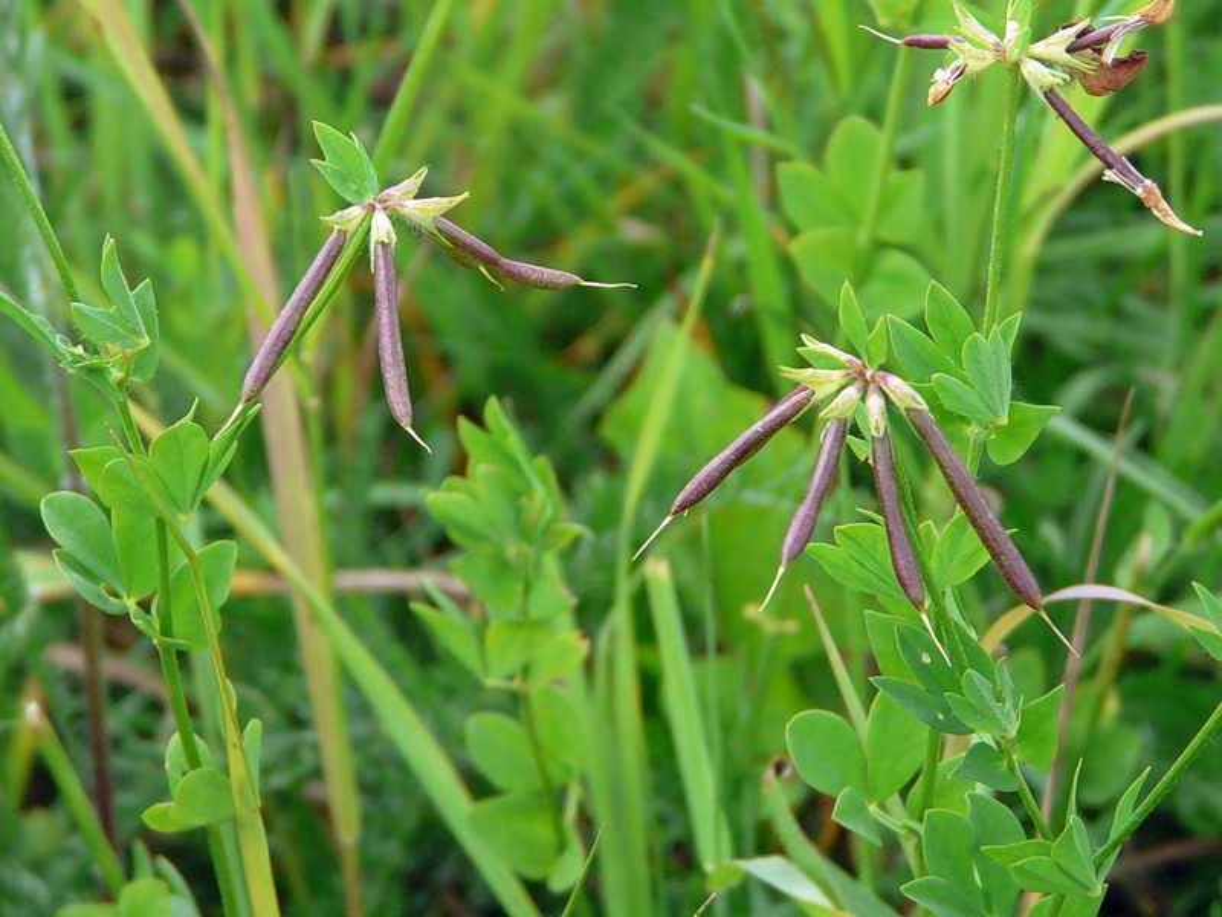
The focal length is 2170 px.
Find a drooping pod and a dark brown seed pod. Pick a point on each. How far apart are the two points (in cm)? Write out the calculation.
Drooping pod: pixel (892, 505), depth ~ 21.6 cm
Dark brown seed pod: pixel (391, 338), depth ~ 22.0 cm
Gap in the image plane ~ 5.3 cm
Depth gap = 22.0 - 21.6 = 0.4 cm
Straight-line distance = sqrt(gap in the image plane**2 + depth gap**2) = sqrt(5.3**2 + 0.4**2) = 5.3 cm
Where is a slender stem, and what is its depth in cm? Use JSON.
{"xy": [1001, 204], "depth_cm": 22.9}
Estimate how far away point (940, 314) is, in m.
0.239
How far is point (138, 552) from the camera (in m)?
0.259
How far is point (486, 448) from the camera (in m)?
0.304
